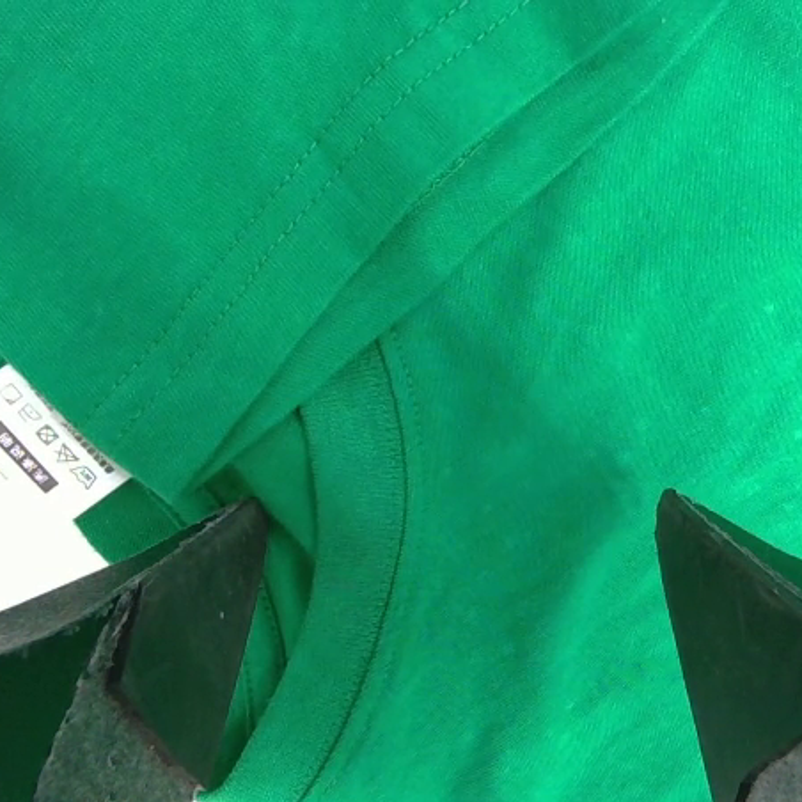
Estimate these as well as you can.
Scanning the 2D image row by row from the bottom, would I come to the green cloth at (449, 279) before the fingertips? No
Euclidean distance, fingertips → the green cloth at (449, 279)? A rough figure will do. Approximately 5 cm
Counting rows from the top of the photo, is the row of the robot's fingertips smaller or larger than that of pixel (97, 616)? Smaller
